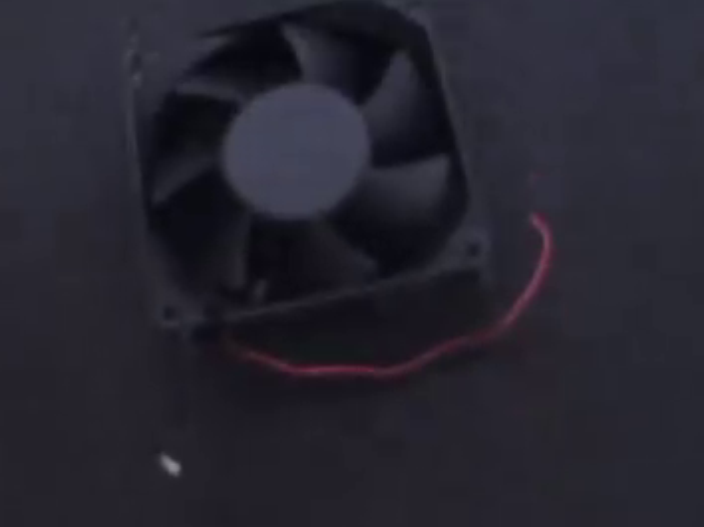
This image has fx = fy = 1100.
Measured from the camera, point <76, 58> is 14.4 in away.
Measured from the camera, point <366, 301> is 12.4 in away.
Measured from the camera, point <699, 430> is 11.8 in away.
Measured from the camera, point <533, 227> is 12.8 in away.
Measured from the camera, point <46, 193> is 13.7 in away.
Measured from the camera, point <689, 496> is 11.5 in away.
